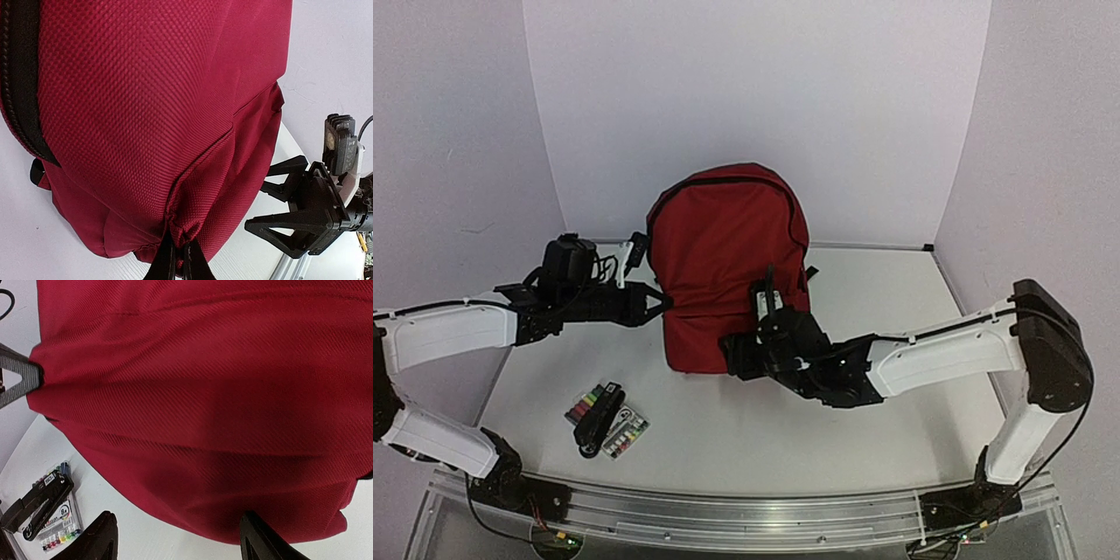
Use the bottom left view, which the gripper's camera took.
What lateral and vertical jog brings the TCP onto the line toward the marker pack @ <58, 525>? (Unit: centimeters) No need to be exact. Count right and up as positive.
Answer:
[-20, -18]
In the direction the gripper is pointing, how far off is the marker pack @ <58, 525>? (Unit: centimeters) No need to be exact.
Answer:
9
